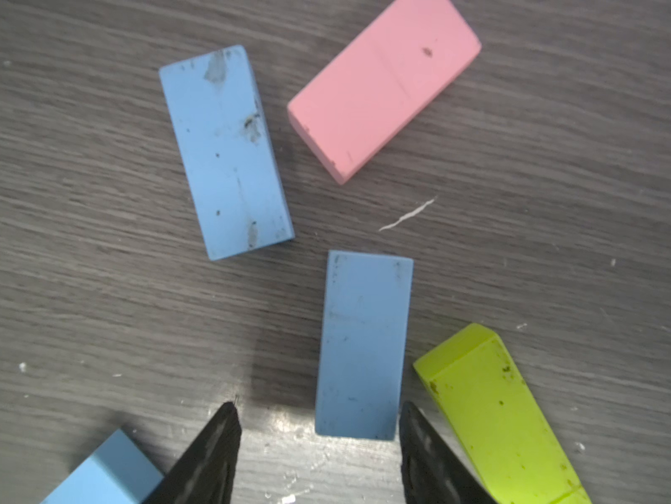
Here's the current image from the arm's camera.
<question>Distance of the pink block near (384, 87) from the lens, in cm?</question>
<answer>9.0cm.</answer>
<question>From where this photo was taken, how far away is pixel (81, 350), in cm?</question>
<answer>10.8cm.</answer>
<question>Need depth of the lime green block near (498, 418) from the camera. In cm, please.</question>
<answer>9.8cm.</answer>
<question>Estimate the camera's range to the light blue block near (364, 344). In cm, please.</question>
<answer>9.5cm.</answer>
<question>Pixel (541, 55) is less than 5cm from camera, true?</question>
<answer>No.</answer>
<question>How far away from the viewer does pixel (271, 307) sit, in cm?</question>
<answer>11.0cm.</answer>
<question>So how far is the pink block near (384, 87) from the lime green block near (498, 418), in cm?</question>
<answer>10.9cm.</answer>
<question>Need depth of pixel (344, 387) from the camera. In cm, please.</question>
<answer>9.5cm.</answer>
